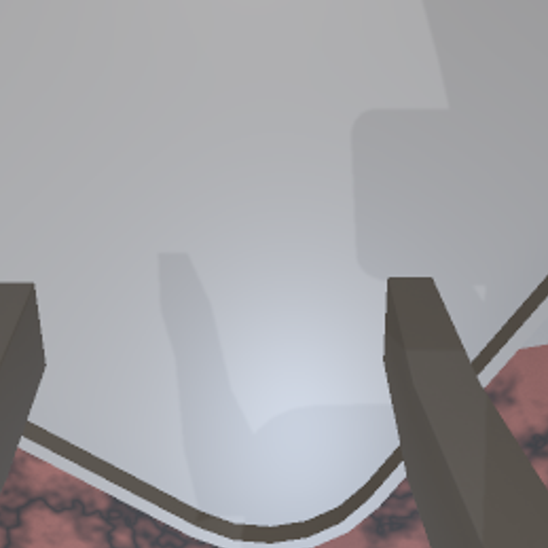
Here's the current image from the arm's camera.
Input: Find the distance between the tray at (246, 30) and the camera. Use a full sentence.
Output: The tray at (246, 30) has a depth from the camera of 22.7 centimetres.
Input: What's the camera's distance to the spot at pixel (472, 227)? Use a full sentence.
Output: From the lens, the spot at pixel (472, 227) is about 25.5 centimetres away.
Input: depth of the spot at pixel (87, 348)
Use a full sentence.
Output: The spot at pixel (87, 348) sits 27.2 centimetres from the camera.
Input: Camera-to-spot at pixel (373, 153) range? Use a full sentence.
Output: The estimated depth of the spot at pixel (373, 153) from the camera is 24.4 centimetres.
